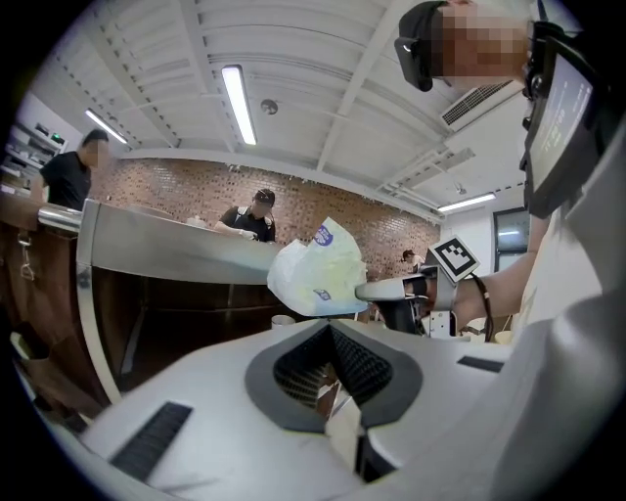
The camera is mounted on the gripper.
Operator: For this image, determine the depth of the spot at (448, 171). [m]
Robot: 1.631 m
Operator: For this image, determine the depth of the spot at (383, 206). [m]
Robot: 2.732 m
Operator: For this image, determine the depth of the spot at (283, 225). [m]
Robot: 2.197 m
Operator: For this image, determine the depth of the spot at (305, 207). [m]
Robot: 2.297 m
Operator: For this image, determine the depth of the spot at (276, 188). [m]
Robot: 2.179 m
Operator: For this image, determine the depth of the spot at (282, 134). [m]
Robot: 1.749 m
